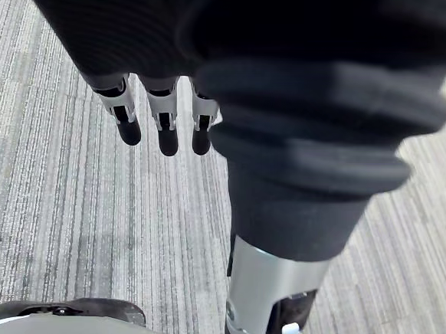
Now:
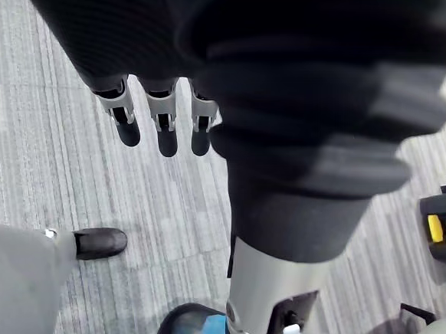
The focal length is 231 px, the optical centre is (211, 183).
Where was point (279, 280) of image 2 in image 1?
on the gripper
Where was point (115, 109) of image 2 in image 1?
on the gripper
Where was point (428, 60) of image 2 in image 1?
on the gripper
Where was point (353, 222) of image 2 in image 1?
on the gripper
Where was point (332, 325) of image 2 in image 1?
out of view
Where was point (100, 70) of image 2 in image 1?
on the gripper
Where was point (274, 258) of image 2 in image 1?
on the gripper
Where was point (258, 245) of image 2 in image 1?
on the gripper
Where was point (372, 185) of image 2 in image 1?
on the gripper
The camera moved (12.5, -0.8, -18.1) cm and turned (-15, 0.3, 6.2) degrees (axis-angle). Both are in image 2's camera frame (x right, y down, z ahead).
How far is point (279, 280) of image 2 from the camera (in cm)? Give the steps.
Match in image 1: it moves with the camera, so can't triangulate
Depth by eye ≈ 7.5 cm
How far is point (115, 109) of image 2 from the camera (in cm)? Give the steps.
Match in image 1: it moves with the camera, so can't triangulate
Depth by eye ≈ 14.3 cm
